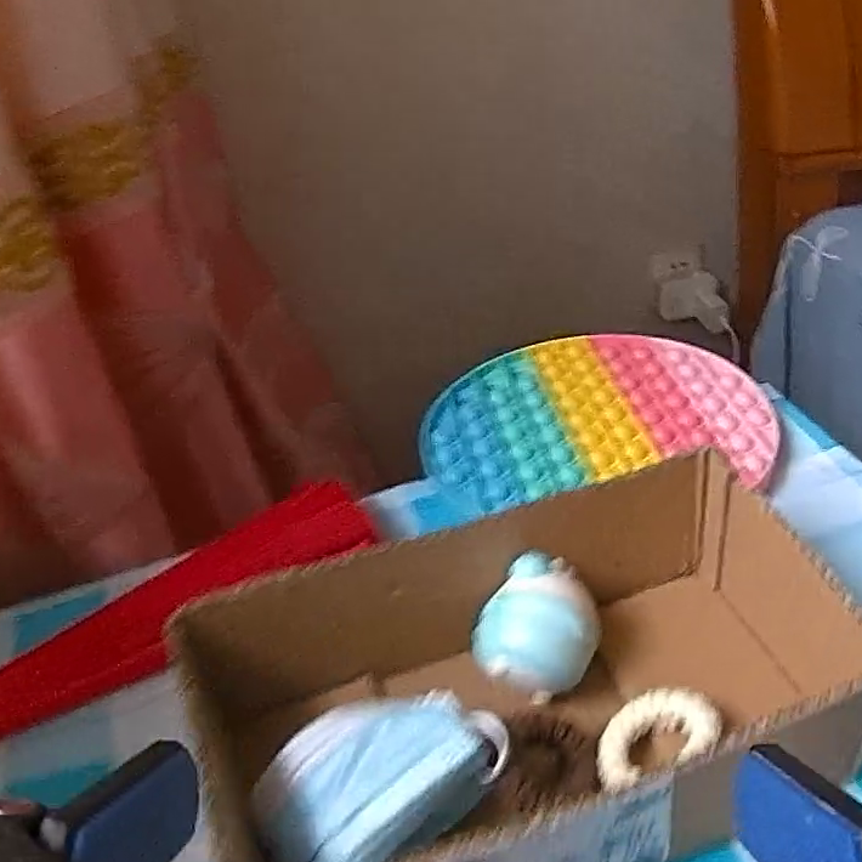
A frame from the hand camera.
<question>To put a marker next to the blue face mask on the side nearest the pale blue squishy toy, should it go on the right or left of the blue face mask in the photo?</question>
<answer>right</answer>
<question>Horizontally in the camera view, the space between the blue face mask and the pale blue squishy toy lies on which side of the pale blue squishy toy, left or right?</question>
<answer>left</answer>
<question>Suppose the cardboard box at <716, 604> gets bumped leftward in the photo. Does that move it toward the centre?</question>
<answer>yes</answer>
